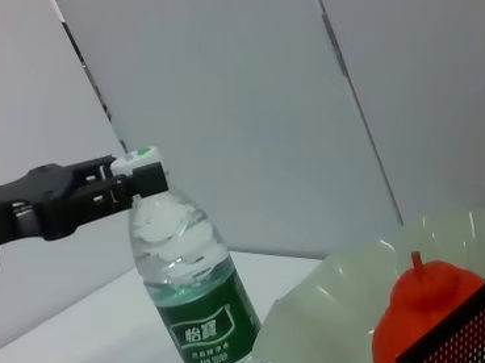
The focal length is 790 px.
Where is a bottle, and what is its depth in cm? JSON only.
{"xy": [183, 259], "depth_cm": 51.3}
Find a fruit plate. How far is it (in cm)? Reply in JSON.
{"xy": [320, 326], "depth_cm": 53.0}
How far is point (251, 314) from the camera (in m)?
0.557
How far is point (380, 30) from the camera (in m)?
0.551
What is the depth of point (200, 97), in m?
0.759
